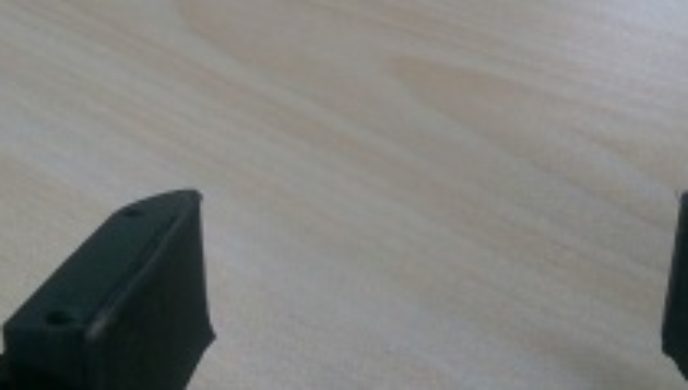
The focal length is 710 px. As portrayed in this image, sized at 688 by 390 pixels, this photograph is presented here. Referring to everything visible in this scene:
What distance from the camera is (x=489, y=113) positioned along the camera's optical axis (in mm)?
155

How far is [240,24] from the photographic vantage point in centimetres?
18.3

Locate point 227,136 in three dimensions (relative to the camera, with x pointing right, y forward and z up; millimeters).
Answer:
(-26, 159, 13)

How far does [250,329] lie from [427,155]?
0.05m

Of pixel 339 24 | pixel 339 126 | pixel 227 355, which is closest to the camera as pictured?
pixel 227 355

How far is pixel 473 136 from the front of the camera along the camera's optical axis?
15.1 cm

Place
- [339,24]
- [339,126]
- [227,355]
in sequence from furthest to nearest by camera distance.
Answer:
1. [339,24]
2. [339,126]
3. [227,355]

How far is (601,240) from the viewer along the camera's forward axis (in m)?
0.13

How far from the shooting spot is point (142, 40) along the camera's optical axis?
0.600 feet

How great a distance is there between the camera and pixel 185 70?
17.5 cm

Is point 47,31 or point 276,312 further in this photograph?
point 47,31

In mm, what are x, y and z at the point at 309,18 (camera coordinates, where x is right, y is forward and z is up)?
(-9, 182, 45)

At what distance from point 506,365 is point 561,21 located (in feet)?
0.30

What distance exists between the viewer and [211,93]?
16.8cm

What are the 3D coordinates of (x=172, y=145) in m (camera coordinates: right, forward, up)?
(-0.038, 0.159, 0.011)

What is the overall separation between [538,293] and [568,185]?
0.03 meters

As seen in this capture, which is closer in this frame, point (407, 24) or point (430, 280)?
point (430, 280)

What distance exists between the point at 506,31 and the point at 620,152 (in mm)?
44

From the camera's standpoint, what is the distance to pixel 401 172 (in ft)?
0.48

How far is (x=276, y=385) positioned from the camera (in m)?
0.12

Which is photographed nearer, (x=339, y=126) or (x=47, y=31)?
(x=339, y=126)

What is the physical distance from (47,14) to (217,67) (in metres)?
0.06

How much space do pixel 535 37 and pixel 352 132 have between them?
0.05 m
